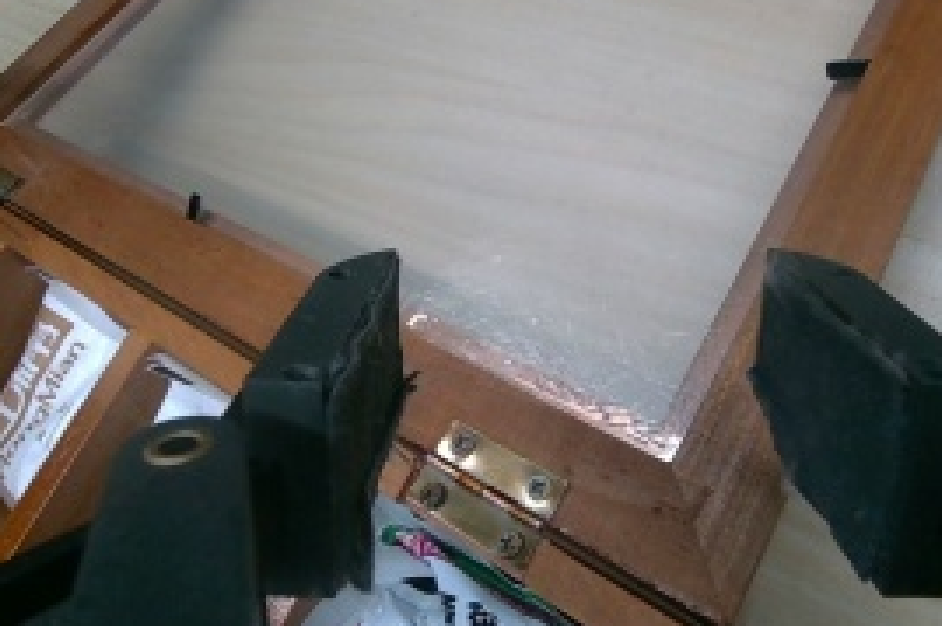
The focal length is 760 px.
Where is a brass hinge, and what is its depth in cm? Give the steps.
Location: (481, 491)
Endpoints: (463, 537), (510, 451)
Span in pixels = √((510 − 463)² + (537 − 451)²) = 98 px
True span ≈ 1.6 cm
Depth = focal length × true span ÷ span in pixels = 760 × 1.6 ÷ 98 = 12.4 cm
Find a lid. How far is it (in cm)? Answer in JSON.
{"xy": [460, 50], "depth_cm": 23.4}
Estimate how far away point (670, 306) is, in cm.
18.0
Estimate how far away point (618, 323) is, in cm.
18.3
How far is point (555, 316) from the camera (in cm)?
18.9
